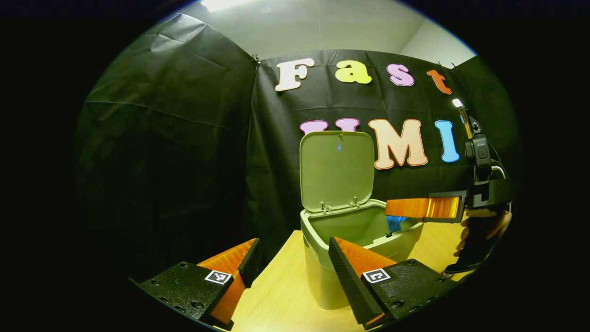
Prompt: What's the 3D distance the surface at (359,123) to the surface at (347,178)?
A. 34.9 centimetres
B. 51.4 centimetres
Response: B

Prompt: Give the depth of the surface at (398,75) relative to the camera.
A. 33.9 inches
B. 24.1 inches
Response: B

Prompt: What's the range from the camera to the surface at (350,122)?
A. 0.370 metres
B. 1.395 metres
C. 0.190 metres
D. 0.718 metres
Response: D

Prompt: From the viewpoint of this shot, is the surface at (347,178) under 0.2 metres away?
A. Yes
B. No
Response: B

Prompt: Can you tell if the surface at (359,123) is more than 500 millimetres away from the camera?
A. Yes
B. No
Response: A

